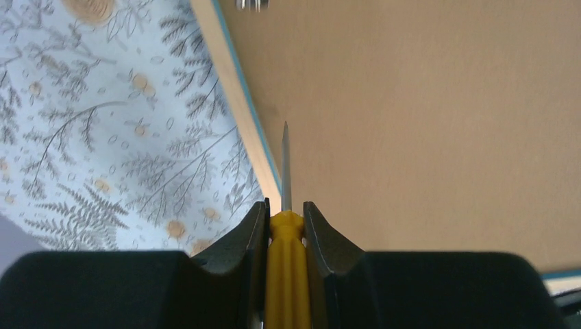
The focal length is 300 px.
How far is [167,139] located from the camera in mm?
255

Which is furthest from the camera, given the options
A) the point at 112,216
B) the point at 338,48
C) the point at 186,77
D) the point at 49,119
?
the point at 112,216

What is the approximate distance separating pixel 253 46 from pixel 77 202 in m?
0.240

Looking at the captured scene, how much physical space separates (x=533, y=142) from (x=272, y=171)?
21.0 cm

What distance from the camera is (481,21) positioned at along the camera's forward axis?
0.620ft

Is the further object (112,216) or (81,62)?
(112,216)

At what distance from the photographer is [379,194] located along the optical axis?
26.4 centimetres

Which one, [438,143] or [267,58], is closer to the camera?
[267,58]

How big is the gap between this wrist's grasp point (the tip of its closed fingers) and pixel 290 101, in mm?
103

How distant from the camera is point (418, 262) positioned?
33 millimetres

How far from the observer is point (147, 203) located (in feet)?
0.946

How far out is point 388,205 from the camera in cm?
27.0

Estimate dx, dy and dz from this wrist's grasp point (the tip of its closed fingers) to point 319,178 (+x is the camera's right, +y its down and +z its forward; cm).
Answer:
(2.6, -0.9, 10.9)

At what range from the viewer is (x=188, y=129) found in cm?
25.0

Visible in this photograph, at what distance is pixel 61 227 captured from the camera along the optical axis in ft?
1.021

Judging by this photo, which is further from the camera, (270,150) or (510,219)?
(510,219)

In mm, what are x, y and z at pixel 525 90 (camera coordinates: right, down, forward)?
(168, -55, 209)

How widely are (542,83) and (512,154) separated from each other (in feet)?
0.192

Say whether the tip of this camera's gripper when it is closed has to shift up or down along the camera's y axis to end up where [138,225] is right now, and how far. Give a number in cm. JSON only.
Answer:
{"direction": "down", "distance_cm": 4.1}

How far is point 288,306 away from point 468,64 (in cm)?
20.5

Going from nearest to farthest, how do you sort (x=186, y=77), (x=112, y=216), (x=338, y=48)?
(x=338, y=48) < (x=186, y=77) < (x=112, y=216)

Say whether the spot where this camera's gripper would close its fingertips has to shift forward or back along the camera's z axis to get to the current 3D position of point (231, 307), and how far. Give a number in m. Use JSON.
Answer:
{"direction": "back", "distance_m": 0.095}

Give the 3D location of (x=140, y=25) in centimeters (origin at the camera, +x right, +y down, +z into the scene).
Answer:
(-11.2, -10.5, 21.5)

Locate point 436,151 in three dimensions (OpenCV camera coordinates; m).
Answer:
(0.119, -0.013, 0.242)

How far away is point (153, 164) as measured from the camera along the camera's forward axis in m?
0.267

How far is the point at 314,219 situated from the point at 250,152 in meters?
0.146

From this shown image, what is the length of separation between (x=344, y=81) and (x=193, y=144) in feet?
0.448
